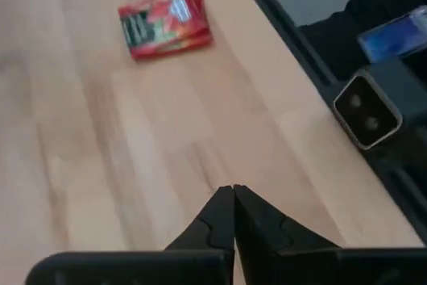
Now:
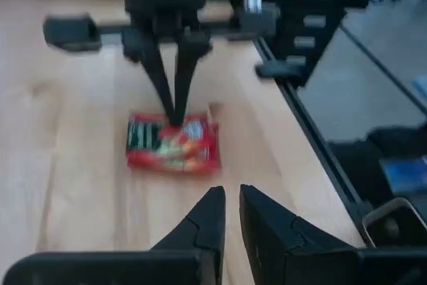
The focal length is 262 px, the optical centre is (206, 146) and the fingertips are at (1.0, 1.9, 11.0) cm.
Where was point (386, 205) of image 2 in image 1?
[351, 80]
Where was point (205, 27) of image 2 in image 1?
out of view
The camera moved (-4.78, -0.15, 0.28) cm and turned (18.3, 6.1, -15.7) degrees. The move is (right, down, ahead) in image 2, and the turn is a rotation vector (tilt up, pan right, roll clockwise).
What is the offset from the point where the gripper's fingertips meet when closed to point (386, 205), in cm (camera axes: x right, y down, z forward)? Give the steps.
Match in image 1: (351, 80)
Lens distortion: small
Without the rotation = (351, 80) rotated by (-18.3, -6.1, 15.7) degrees = (316, 201)
Parallax in x = 316 - 386 = -70 px
Pixels from centre = 316 - 206 = 110 px
Depth = (focal length × move right - pixels from centre × move ahead) / parallax = (262 × (-4.78) - 110 × 0.28) / (-70) = (-1252.36 - 30.8) / (-70) = -1283.16 / (-70) = 18.3 cm
Right of the camera ≈ 12.8 cm
Down from the camera ≈ 4.2 cm
From the fingertips = (right, down, depth) - fingertips = (12.8, 4.2, 18.3) - (1.0, 1.9, 11.0) = (11.8, 2.3, 7.3) cm
Is that point where the fingertips would close? no
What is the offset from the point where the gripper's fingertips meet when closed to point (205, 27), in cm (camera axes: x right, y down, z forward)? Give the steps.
Match in image 1: out of view, so can't triangulate
Estimated depth ≈ 22.4 cm
Right of the camera = (x - centre x) × depth / focal length = (205 - 206) × 22.4 / 262 = -0.1 cm
Down from the camera = (y - centre y) × depth / focal length = (27 - 146) × 22.4 / 262 = -10.2 cm
From the fingertips = (right, down, depth) - fingertips = (-0.1, -10.2, 22.4) - (1.0, 1.9, 11.0) = (-1.1, -12.1, 11.4) cm
Is that point where the fingertips would close? no
